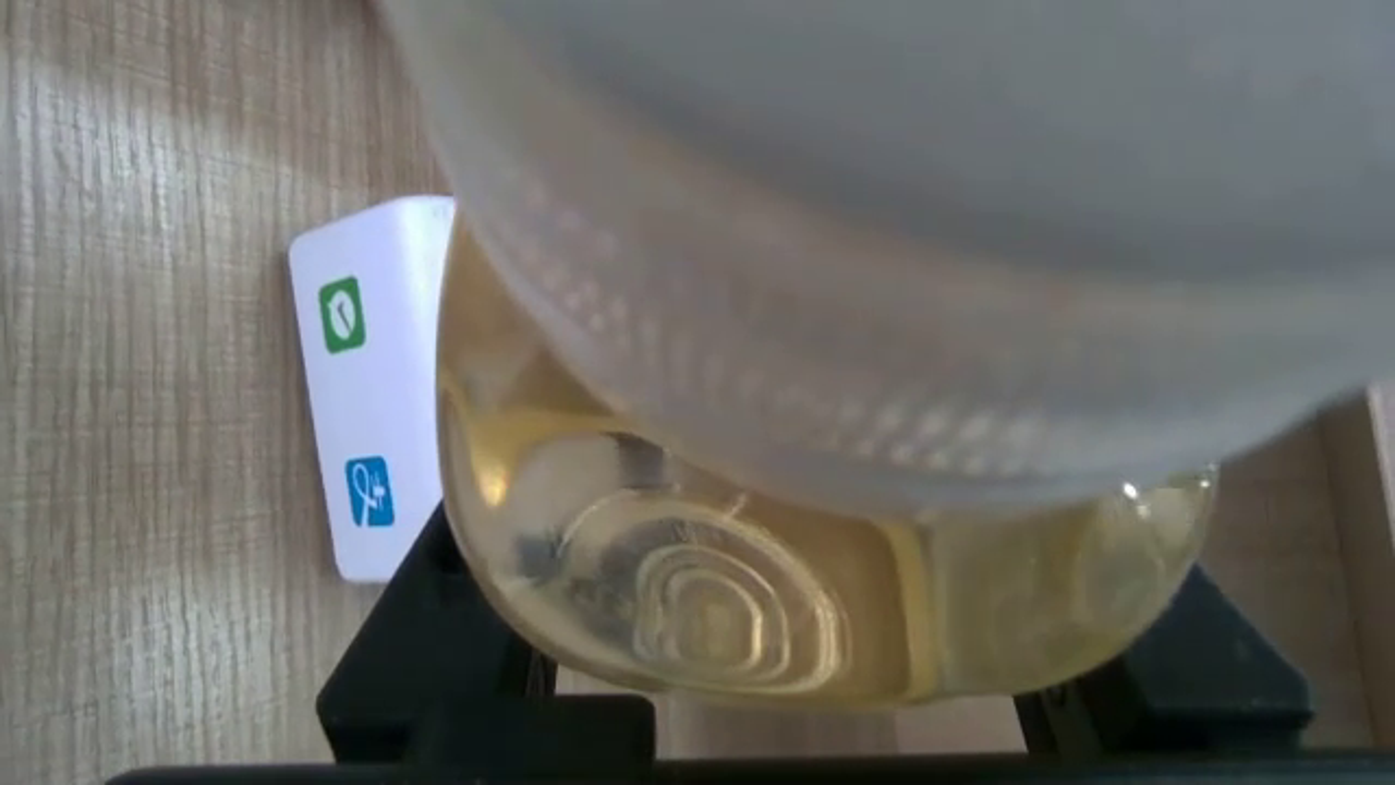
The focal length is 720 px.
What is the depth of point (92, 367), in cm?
15.7
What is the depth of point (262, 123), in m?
0.193
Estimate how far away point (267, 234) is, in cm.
19.0
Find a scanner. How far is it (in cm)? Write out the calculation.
Location: (371, 393)
Edges: (356, 580), (371, 208)
Size in the image = √((371 - 356)² + (580 - 208)²) = 372 px
Real size ≈ 9.4 cm
Depth = focal length · real size / size in the image = 720 · 9.4 / 372 = 18.2 cm
